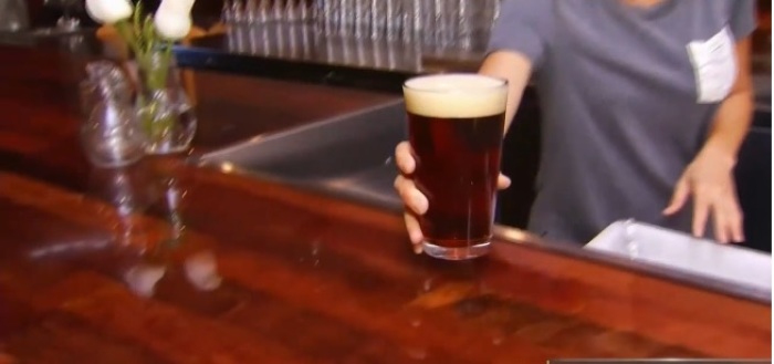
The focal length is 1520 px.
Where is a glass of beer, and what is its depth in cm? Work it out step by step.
Location: (457, 157)
Endpoints: (455, 75), (459, 259)
Span in pixels = √((459 - 455)² + (259 - 75)²) = 184 px
True span ≈ 16.1 cm
Depth = focal length · true span / span in pixels = 1520 · 16.1 / 184 = 133.0 cm
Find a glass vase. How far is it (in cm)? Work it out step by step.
Location: (108, 118)
Endpoints: (98, 61), (117, 166)
Span in pixels = √((117 - 98)² + (166 - 61)²) = 107 px
True span ≈ 12.4 cm
Depth = focal length · true span / span in pixels = 1520 · 12.4 / 107 = 176.1 cm
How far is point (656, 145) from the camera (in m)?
1.751
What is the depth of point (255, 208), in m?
1.525
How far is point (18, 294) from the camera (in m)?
1.349
